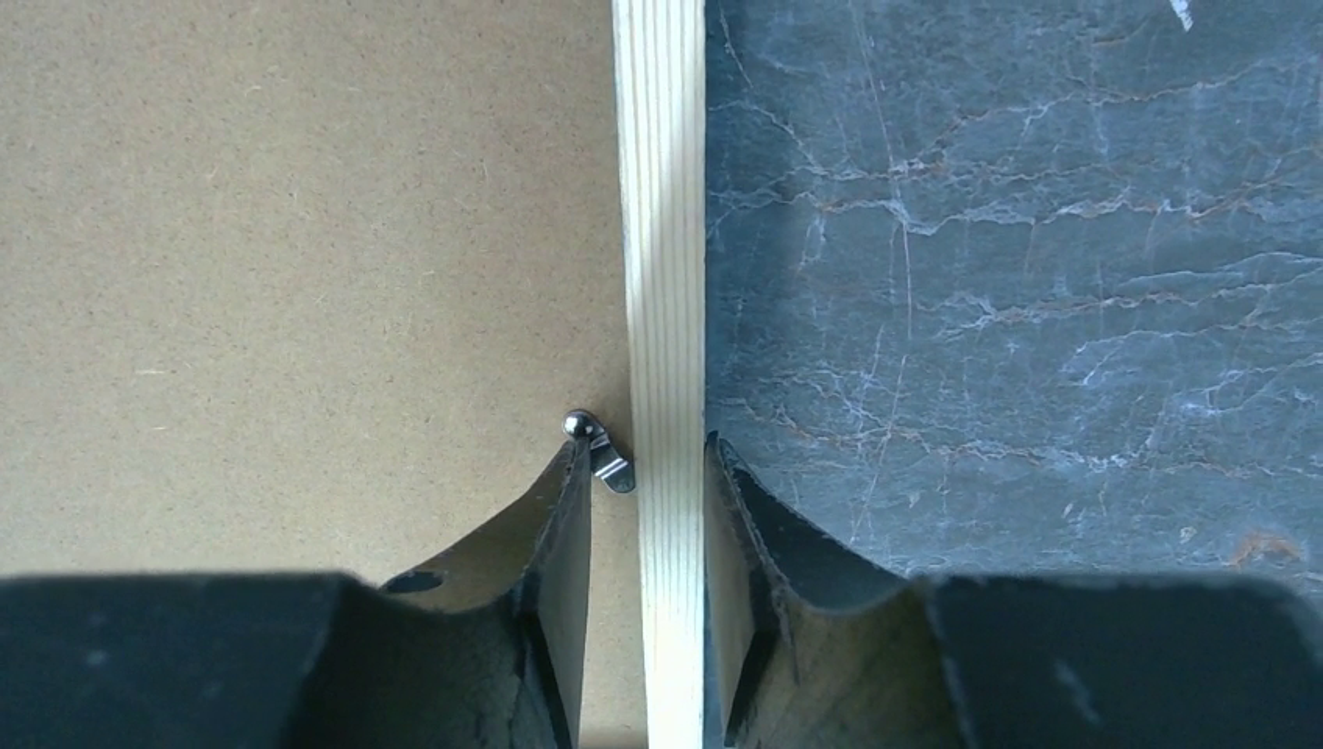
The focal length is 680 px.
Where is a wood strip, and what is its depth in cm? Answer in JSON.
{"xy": [659, 289], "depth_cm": 13.4}
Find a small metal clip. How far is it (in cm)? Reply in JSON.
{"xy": [613, 467], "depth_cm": 15.4}
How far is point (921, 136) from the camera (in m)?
0.13
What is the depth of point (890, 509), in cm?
16.9
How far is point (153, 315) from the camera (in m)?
0.14
